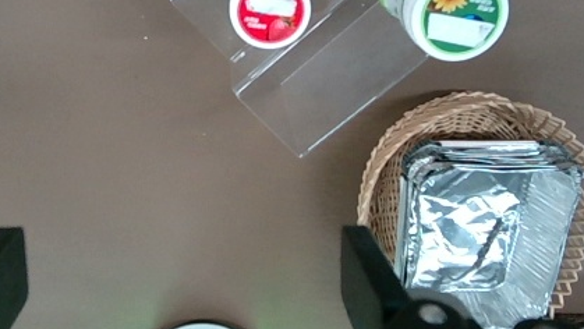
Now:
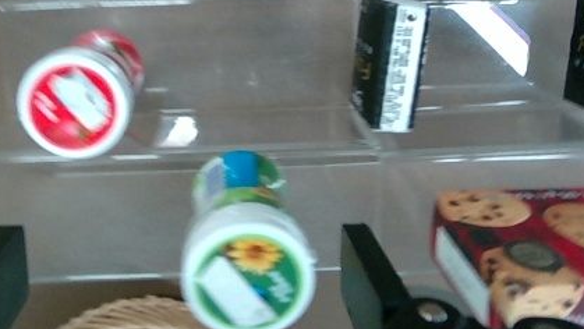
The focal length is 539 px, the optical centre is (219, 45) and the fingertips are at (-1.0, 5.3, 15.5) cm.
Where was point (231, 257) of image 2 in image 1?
[438, 9]
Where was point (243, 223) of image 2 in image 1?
out of view
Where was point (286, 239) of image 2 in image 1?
out of view
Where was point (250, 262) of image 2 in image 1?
[452, 3]
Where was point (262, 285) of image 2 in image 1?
[470, 11]
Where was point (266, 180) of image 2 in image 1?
out of view
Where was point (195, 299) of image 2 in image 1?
[434, 48]
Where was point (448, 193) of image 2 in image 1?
out of view
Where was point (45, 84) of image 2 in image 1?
[245, 10]
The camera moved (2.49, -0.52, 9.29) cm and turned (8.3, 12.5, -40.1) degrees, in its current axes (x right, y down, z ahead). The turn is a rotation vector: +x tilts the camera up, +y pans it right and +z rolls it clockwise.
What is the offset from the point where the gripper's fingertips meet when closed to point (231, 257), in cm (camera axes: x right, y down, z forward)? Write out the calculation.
In image 1: (438, 9)
Lens distortion: small
Without the rotation = (438, 9) rotated by (-8.3, -12.5, 40.1) degrees = (269, 186)
Disparity in y = 186 - 257 = -71 px
Pixels from centre = 186 - 45 = 141 px
Depth = (focal length * move down - pixels from centre * move ahead) / disparity = (539 * (-0.52) - 141 * 9.29) / (-71) = (-280.28 - 1309.89) / (-71) = -1590.17 / (-71) = 22.4 cm
Right of the camera = (x - centre x) * depth / focal length = (231 - 219) * 22.4 / 539 = 0.5 cm
Down from the camera = (y - centre y) * depth / focal length = (257 - 45) * 22.4 / 539 = 8.8 cm
From the fingertips = (right, down, depth) - fingertips = (0.5, 8.8, 22.4) - (-1.0, 5.3, 15.5) = (1.5, 3.5, 6.9) cm
If I closed now, would that point be between the fingertips? no
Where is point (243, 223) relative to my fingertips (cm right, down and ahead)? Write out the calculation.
In image 1: out of view, so can't triangulate
Depth: about 22.2 cm
Right of the camera = (x - centre x) * depth / focal length = (243 - 219) * 22.2 / 539 = 1.0 cm
Down from the camera = (y - centre y) * depth / focal length = (223 - 45) * 22.2 / 539 = 7.3 cm
From the fingertips = (right, down, depth) - fingertips = (1.0, 7.3, 22.2) - (-1.0, 5.3, 15.5) = (2.0, 2.0, 6.7) cm
If I closed now, would that point be between the fingertips? no
